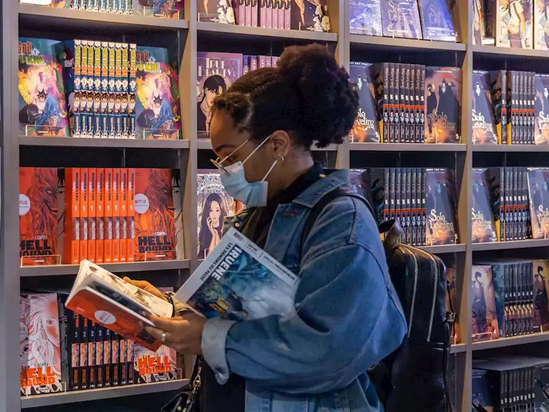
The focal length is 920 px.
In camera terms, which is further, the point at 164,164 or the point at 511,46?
the point at 511,46

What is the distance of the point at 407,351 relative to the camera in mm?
2318

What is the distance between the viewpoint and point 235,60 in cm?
314

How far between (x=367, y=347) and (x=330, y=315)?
0.41 ft

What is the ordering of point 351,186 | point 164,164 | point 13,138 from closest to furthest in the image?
point 351,186 < point 13,138 < point 164,164

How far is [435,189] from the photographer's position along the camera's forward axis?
143 inches

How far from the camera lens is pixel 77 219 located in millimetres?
2817

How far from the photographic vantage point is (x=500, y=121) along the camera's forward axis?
12.5 ft

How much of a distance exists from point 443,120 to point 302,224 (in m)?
1.74

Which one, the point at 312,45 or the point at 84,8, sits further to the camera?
the point at 84,8

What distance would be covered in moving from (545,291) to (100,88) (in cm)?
216

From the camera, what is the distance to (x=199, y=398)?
7.32 feet

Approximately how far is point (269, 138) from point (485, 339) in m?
1.96

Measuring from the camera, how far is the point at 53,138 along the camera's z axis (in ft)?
8.84

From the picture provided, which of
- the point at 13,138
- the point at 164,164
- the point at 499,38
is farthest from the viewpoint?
the point at 499,38

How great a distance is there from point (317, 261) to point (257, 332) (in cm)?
20

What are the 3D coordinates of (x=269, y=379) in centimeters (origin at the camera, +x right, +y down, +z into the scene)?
(-1, 37, 197)

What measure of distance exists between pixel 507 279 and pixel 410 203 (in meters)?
0.61

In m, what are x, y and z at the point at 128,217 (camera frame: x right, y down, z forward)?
(-0.46, 0.04, 2.92)

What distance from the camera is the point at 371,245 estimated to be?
1972 mm

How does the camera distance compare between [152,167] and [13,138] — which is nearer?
[13,138]

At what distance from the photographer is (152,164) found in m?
3.19

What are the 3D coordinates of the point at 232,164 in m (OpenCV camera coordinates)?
(-0.10, -0.10, 2.17)
